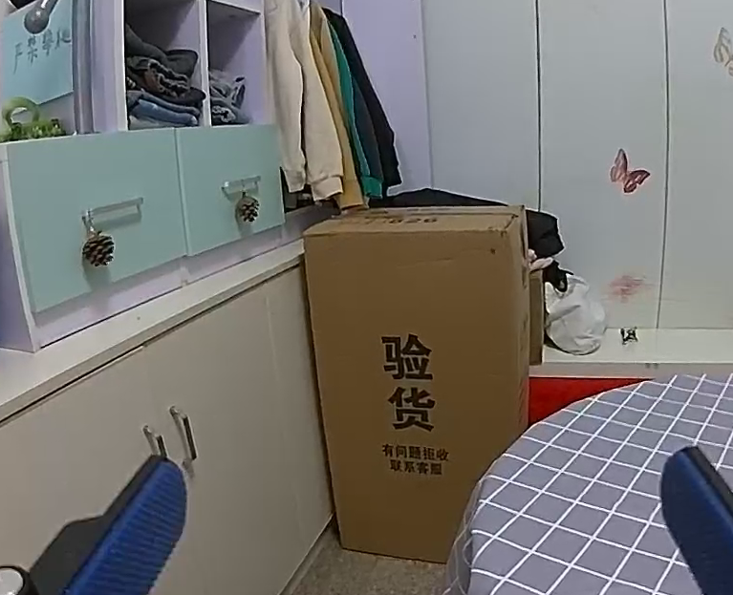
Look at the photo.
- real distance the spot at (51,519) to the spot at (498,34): 166 cm
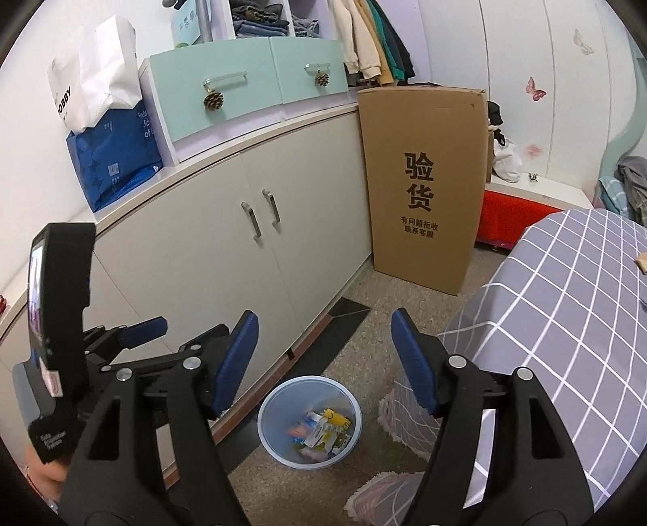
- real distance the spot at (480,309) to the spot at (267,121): 71 cm
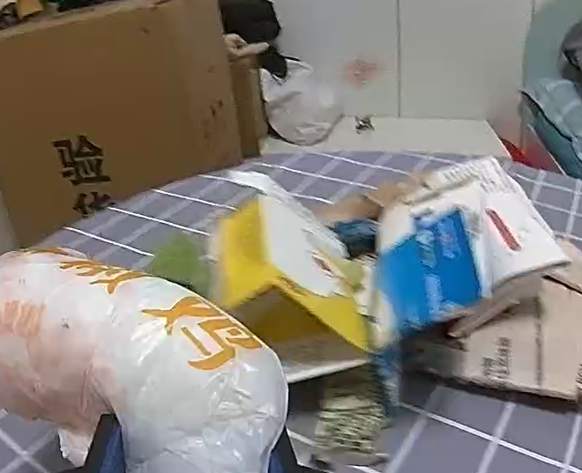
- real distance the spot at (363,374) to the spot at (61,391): 13 cm
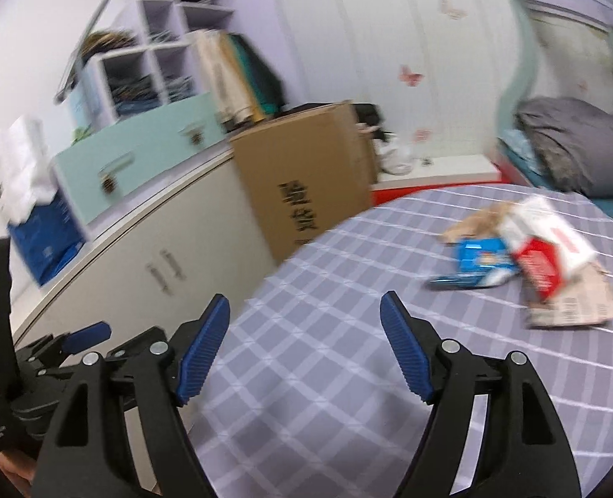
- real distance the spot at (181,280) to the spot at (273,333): 65 cm
